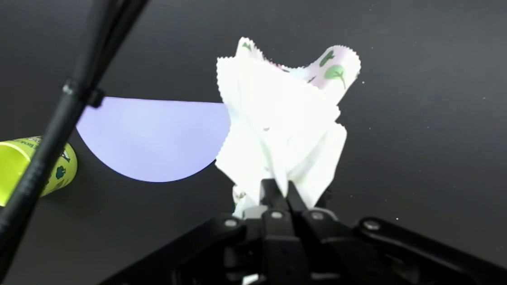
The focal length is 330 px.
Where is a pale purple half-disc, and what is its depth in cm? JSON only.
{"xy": [155, 139], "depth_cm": 48.4}
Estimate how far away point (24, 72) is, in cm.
49.4
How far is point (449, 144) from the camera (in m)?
0.427
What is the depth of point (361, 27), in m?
0.414
